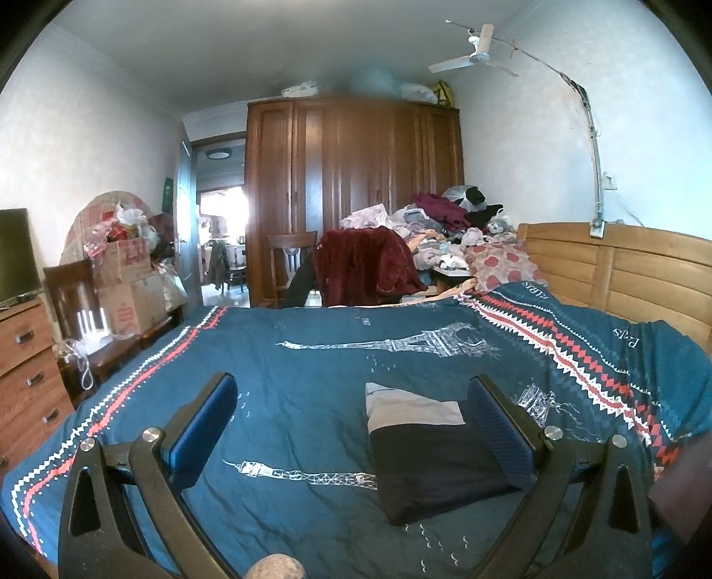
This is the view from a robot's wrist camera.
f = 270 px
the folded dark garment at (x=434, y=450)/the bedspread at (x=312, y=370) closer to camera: folded dark garment
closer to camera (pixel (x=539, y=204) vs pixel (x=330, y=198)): pixel (x=539, y=204)
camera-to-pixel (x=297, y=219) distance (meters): 2.29
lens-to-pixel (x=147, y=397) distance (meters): 0.57
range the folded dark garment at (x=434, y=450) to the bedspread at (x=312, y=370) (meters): 0.48
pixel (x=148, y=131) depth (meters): 1.83
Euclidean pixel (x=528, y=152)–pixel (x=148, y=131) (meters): 3.41
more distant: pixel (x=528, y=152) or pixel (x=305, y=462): pixel (x=528, y=152)
